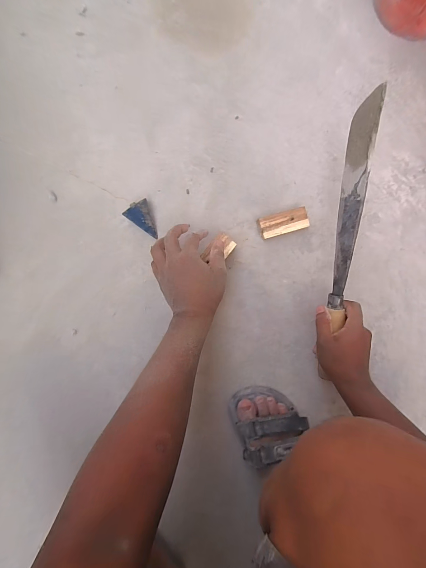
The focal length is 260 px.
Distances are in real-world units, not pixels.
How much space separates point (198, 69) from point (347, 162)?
30.9 centimetres

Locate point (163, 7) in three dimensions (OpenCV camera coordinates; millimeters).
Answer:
(-85, -480, 455)

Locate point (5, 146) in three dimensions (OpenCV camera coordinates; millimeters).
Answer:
(-360, -239, 457)

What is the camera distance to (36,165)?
1.521ft

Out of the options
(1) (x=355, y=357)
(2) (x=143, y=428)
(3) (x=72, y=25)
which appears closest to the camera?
(2) (x=143, y=428)

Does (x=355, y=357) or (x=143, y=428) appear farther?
(x=355, y=357)

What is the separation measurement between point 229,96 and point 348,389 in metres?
0.514

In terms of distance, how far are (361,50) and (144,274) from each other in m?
0.549

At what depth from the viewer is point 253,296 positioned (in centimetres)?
47.4

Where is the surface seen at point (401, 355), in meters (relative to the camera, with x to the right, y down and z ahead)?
(0.337, 0.127, 0.470)

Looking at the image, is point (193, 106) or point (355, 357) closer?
point (355, 357)

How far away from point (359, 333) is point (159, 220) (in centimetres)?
36.9

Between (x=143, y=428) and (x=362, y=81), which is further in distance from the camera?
(x=362, y=81)

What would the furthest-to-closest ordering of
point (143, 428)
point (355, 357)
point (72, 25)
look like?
point (72, 25) → point (355, 357) → point (143, 428)

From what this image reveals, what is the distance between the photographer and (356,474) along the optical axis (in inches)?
5.39

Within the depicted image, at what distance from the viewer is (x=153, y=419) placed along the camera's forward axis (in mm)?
270

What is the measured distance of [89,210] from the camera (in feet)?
1.534

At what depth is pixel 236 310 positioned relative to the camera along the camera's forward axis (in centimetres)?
47.2

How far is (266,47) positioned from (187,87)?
15.7 cm

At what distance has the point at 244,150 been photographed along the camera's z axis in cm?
46.5

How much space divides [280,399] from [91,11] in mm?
742

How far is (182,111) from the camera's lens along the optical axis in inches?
18.31

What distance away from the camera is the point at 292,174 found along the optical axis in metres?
0.465
